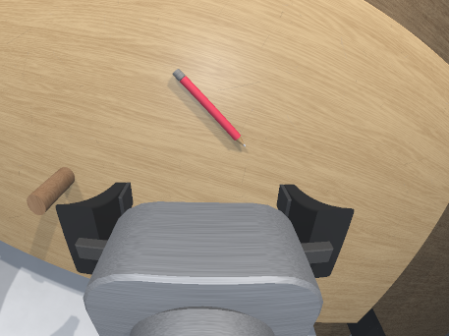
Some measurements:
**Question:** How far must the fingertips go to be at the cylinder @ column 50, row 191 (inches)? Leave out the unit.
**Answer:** 8.6

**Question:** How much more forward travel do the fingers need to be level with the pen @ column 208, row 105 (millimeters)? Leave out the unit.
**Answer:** 152

